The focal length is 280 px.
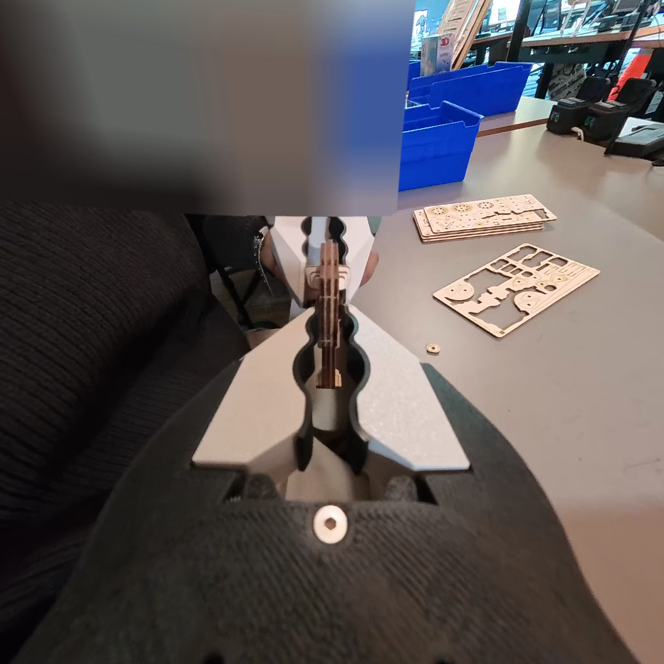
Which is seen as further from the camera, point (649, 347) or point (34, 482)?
point (649, 347)

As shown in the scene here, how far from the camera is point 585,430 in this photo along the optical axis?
0.21 metres

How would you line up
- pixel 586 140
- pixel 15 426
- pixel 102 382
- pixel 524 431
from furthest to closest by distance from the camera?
pixel 586 140 > pixel 524 431 > pixel 102 382 > pixel 15 426

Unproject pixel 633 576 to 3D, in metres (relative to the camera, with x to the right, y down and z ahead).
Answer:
(0.165, 0.134, 0.152)

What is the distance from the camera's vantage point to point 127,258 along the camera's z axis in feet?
0.69

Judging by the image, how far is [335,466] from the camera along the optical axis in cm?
21.8

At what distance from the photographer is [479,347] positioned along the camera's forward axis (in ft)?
0.90

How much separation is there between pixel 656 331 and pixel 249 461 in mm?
372

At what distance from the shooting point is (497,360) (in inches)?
10.28

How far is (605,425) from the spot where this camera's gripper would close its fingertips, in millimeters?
228

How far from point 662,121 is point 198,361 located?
3.06m

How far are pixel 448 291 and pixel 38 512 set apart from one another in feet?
1.24

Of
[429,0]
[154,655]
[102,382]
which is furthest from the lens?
[429,0]

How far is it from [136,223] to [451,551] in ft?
0.94

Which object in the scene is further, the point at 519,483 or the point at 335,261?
the point at 335,261

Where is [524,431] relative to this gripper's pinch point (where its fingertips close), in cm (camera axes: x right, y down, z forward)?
(14.7, 9.1, 6.1)

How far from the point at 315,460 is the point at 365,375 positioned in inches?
6.27

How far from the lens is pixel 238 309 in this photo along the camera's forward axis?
48.67 inches

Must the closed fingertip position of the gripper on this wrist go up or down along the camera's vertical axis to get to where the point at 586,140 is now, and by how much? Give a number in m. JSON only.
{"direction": "up", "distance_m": 0.405}

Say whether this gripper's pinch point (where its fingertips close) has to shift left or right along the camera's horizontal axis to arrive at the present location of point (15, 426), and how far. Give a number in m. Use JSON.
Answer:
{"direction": "left", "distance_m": 0.150}

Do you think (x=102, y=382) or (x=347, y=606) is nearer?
(x=347, y=606)

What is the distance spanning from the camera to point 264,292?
1.63 metres

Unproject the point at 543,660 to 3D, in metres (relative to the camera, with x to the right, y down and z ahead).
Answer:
(0.028, 0.043, 0.037)

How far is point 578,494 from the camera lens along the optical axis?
182 millimetres

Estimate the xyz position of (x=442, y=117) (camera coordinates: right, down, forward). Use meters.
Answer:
(0.251, -0.490, 0.636)

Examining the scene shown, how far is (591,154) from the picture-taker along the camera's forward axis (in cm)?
55.1

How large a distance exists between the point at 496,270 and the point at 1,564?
0.46 metres
